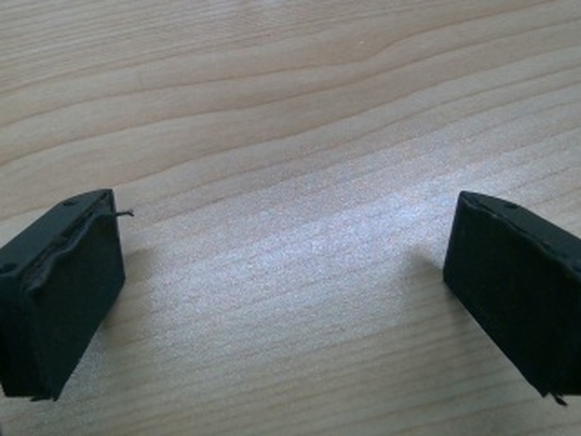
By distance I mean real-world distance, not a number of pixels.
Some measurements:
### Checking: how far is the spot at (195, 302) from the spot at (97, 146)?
5.6 cm

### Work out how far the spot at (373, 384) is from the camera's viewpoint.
9.2 cm

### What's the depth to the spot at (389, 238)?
10.7 cm

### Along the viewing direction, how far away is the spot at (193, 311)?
9.6 cm

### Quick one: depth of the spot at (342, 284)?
10.1 cm

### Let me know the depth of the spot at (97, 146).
11.3 cm

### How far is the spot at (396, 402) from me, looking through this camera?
9.1 cm

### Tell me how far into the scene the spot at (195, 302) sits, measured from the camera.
9.7 cm

